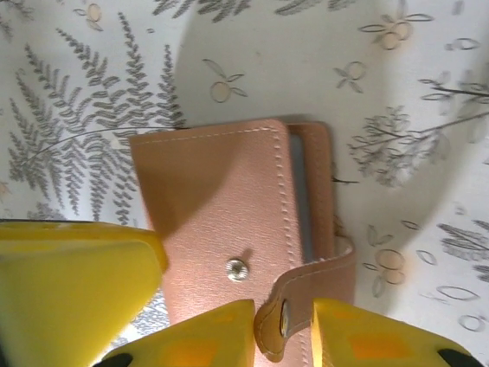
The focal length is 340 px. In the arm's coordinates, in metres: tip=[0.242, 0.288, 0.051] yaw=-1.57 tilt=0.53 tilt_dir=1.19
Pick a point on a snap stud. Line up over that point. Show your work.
Snap stud: at (235, 270)
Going straight down, the gripper lands at: (283, 315)
Error right in the picture ≈ -0.030 m
Error up in the picture ≈ -0.003 m
Picture right, in the arm's axes = (cos(yaw), sin(yaw)) = (cos(-1.57), sin(-1.57)) = (0.001, -1.000)
Picture up, in the arm's axes = (-sin(yaw), cos(yaw)) = (1.000, 0.001)
Move = error right · picture right + error up · picture up = -0.030 · (0.001, -1.000) + (-0.003) · (1.000, 0.001) = (-0.003, 0.030) m
Goal = tip + move = (0.242, 0.288) + (-0.003, 0.030) = (0.239, 0.318) m
Length of the move = √((-0.003)² + 0.030²) = 0.030 m
Lined up before moving (within 0.02 m)? 0.030 ≥ 0.02, so no
